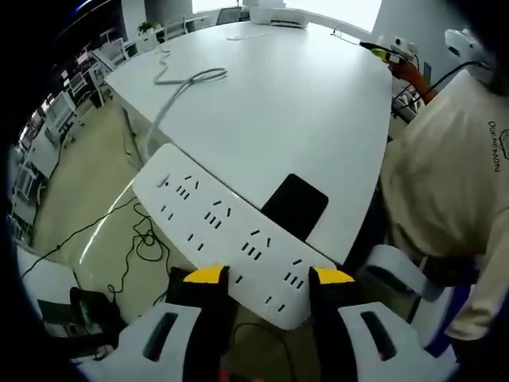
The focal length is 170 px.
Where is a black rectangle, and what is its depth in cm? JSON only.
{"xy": [295, 206], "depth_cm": 15.8}
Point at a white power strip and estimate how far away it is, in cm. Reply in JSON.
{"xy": [223, 231], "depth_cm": 13.2}
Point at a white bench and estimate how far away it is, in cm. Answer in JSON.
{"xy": [301, 103], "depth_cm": 23.3}
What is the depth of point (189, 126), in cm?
19.8
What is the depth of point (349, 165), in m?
0.187
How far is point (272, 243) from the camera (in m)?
0.130
